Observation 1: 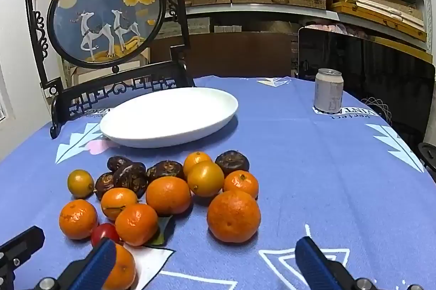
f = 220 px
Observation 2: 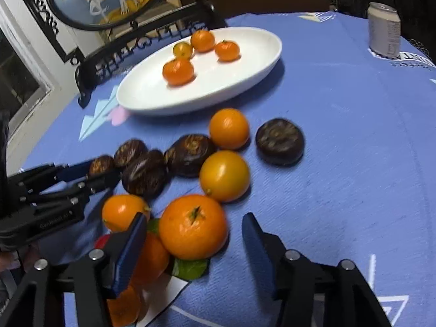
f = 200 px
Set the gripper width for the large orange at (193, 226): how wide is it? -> 43 mm
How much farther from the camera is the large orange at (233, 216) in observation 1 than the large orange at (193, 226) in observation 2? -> 60 mm
